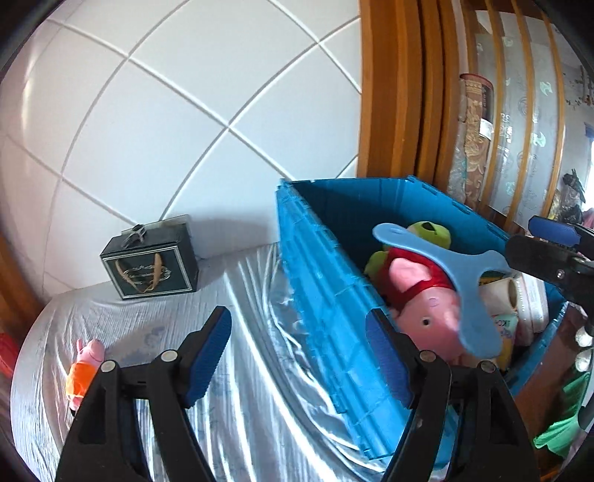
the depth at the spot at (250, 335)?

Around 19.8 inches

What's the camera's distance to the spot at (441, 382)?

Around 2.2 inches

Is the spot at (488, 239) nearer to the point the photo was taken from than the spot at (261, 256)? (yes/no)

Yes

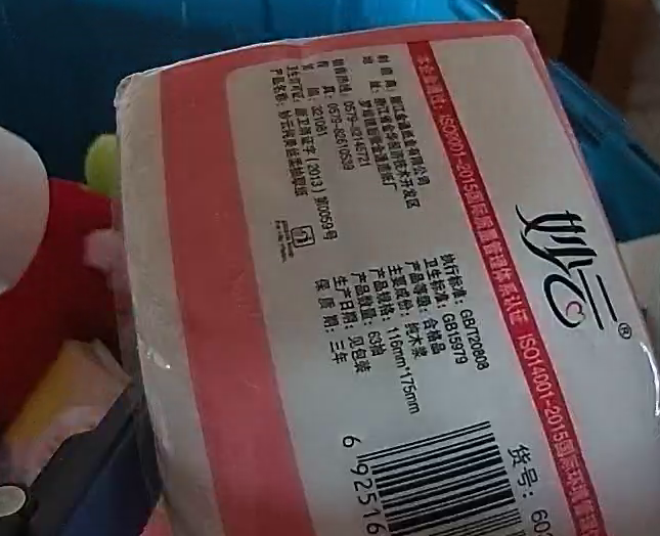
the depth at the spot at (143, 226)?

Around 4.1 inches

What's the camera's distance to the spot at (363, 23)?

Around 20.5 inches

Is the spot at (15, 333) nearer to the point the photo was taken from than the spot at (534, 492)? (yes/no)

No

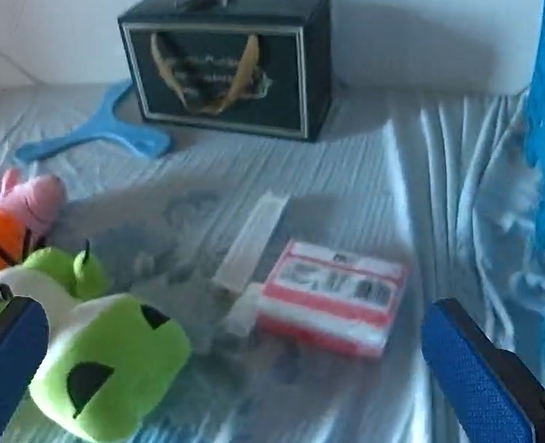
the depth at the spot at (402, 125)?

Around 24.1 inches

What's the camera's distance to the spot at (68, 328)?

Around 12.0 inches

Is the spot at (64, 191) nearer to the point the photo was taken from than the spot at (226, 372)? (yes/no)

No

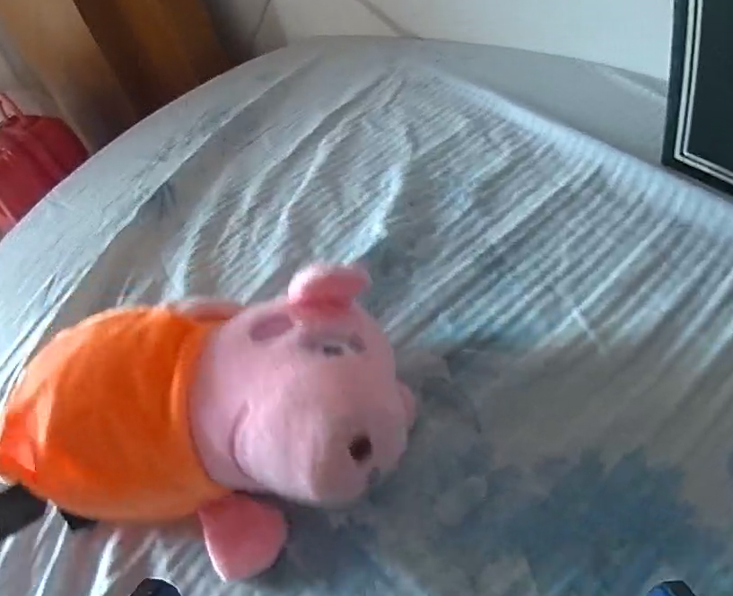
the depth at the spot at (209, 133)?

Around 19.6 inches

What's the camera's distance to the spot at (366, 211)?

Around 13.8 inches

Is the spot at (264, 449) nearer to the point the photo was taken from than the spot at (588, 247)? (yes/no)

Yes

